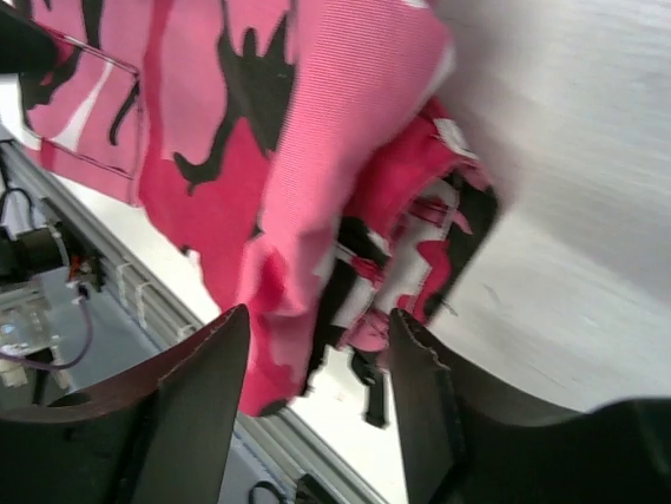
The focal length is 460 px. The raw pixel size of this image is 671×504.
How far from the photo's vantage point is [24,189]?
80.3cm

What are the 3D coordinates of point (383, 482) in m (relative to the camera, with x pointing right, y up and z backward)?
(0.033, -0.157, -0.308)

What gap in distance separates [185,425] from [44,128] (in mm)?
323

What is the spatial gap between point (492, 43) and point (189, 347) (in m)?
0.152

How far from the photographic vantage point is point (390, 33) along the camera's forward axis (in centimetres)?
12.7

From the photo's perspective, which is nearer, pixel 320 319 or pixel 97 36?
pixel 320 319

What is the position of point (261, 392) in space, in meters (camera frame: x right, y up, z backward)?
(-0.034, -0.064, -0.208)

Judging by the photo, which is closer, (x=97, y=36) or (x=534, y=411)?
(x=534, y=411)

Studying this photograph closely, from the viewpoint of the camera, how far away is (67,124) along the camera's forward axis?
31.8 centimetres

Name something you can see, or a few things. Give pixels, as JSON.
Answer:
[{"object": "trousers", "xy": [278, 130]}]

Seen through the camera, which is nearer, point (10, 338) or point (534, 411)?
point (534, 411)

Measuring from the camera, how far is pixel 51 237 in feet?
2.131

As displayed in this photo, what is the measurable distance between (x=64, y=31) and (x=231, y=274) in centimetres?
19.5

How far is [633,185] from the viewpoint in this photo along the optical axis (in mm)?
154

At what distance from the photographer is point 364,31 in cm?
12.7

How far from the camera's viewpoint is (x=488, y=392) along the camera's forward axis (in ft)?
0.262

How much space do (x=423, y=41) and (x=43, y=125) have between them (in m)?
0.303

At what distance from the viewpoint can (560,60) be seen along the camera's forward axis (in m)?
0.159
